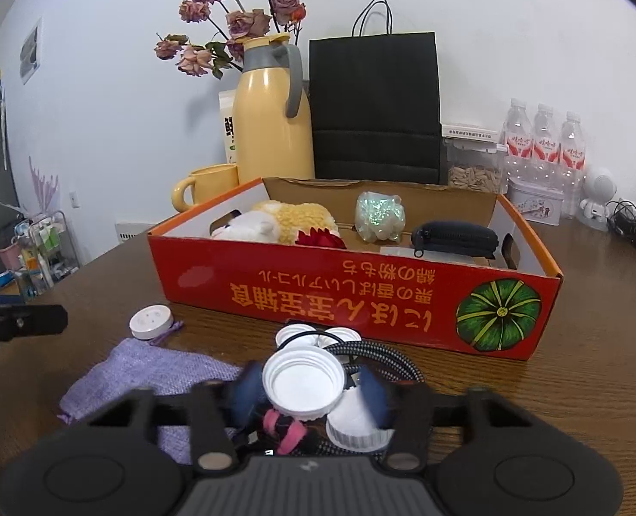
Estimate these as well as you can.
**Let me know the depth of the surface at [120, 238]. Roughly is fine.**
47 inches from the camera.

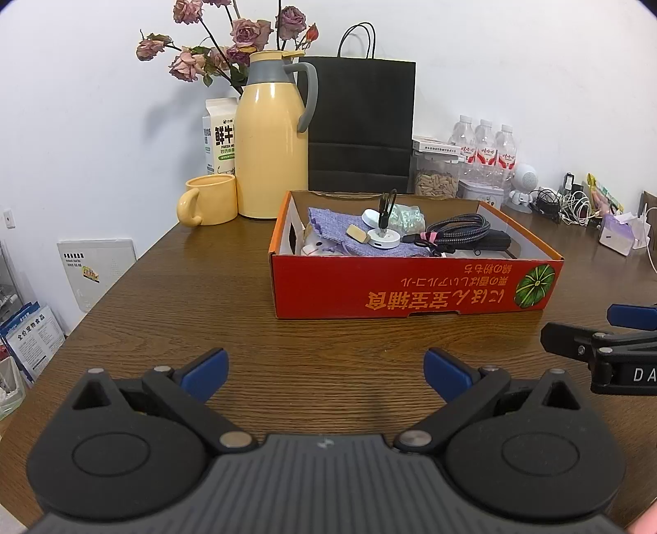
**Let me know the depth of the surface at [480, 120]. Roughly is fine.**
26 inches from the camera.

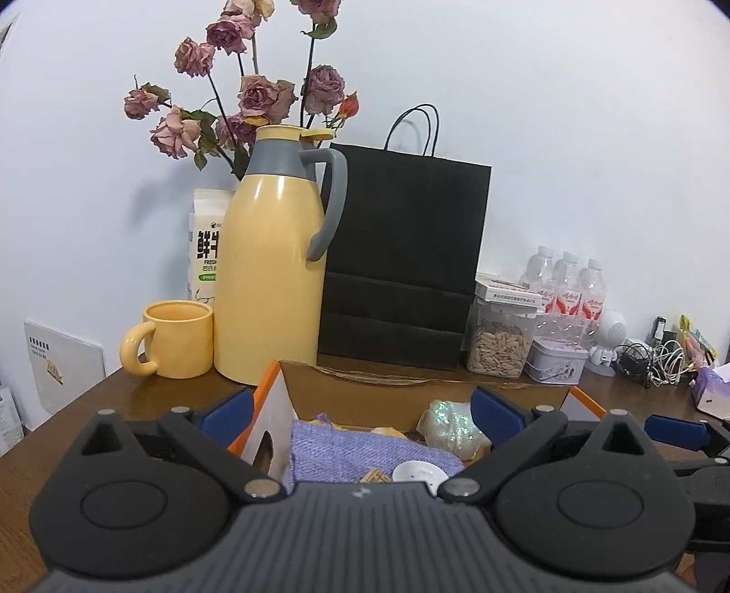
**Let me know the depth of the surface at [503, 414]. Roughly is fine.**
4 inches from the camera.

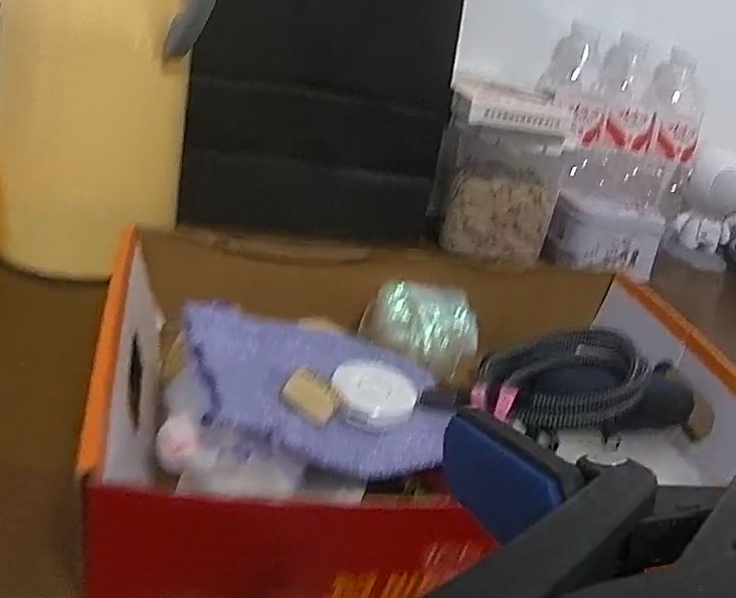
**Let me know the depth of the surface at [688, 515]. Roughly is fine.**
4 inches from the camera.

